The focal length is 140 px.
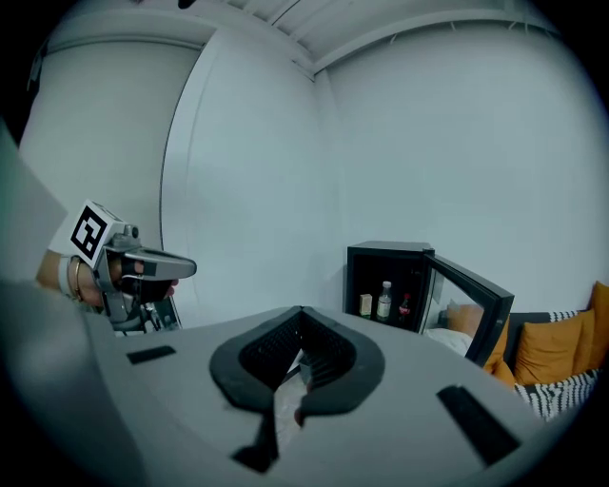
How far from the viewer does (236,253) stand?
0.626m

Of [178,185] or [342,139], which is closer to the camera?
[178,185]

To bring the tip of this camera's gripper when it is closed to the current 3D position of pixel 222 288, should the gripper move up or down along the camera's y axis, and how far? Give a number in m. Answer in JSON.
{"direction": "down", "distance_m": 0.166}

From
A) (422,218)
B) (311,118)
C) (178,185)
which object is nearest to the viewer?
(178,185)

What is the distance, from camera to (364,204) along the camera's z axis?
92.8 centimetres

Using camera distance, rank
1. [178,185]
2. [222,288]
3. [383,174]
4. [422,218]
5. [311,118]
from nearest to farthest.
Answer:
1. [178,185]
2. [222,288]
3. [422,218]
4. [383,174]
5. [311,118]

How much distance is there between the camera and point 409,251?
50.4cm

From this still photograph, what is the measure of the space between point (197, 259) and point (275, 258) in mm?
396

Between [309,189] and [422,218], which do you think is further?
[309,189]

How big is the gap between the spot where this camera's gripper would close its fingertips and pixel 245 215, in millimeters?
633

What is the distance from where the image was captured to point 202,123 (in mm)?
451

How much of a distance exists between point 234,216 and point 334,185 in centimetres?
75.5

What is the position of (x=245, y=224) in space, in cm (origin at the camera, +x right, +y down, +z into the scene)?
(-27.6, -7.3, 65.5)

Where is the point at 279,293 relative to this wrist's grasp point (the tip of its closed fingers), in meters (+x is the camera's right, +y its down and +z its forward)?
(-0.138, 0.263, 0.705)

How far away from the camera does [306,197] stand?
37.70 inches

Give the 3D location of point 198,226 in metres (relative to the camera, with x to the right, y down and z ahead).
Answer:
(-0.425, -0.054, 0.501)

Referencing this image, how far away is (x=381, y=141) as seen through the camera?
0.792 m

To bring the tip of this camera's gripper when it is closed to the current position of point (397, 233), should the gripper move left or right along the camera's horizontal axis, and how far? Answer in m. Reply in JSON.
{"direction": "right", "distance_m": 0.597}

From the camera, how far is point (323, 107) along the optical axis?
1.006 m

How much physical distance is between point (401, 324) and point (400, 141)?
42.47 inches

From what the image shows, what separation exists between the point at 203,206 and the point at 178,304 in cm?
41.3

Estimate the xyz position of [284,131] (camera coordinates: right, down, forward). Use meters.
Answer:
(-0.121, -0.701, 0.791)

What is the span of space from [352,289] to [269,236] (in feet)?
1.698

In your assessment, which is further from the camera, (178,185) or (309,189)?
(309,189)

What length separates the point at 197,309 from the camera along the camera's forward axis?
1.604 feet

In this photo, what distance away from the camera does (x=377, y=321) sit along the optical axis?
2.136 feet

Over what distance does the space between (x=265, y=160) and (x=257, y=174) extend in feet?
0.339
